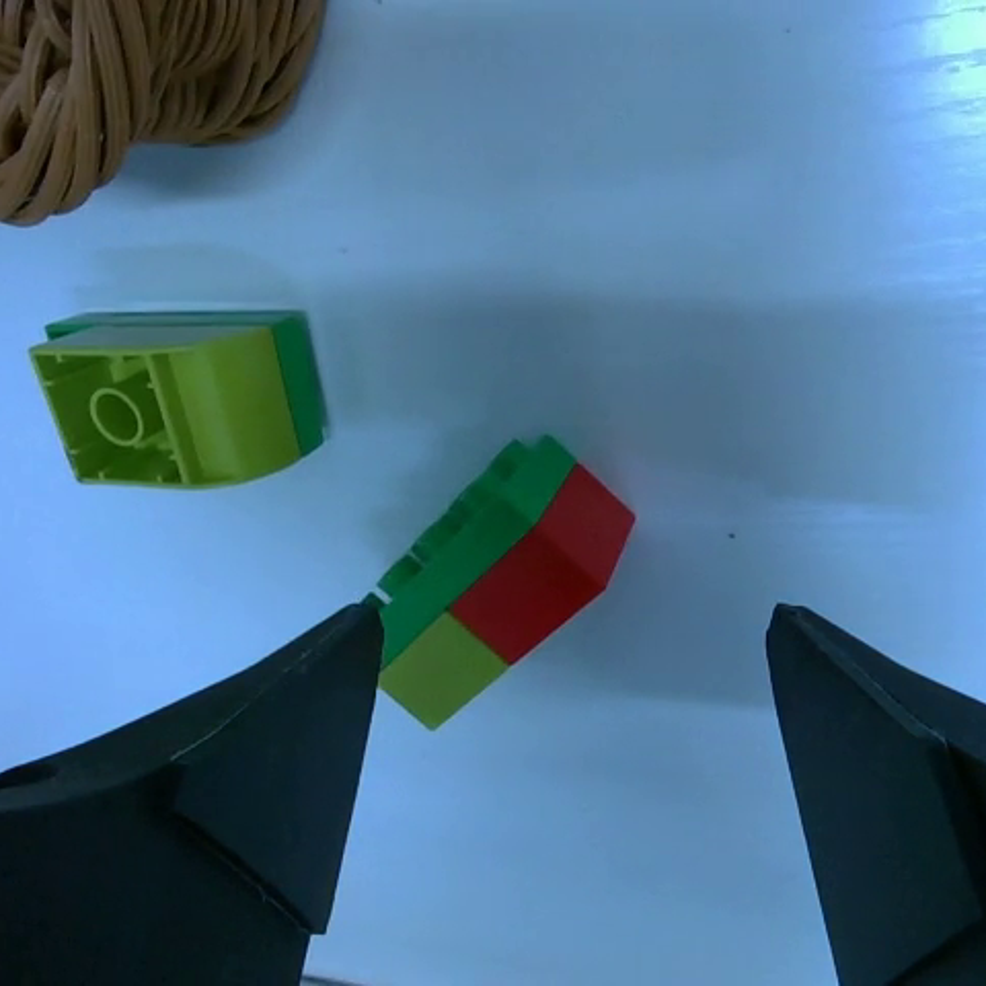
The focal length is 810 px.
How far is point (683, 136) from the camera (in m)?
0.147
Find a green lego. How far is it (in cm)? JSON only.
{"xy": [446, 666], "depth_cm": 17.6}
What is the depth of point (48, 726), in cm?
28.3
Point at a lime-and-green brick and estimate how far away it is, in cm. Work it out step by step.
Location: (173, 399)
Endpoints: (48, 399), (294, 399)
Size in pixels = 294 - 48 = 246 px
Real size ≈ 5.2 cm
Depth = focal length * real size / size in pixels = 810 * 5.2 / 246 = 17.1 cm
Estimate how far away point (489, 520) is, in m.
0.161
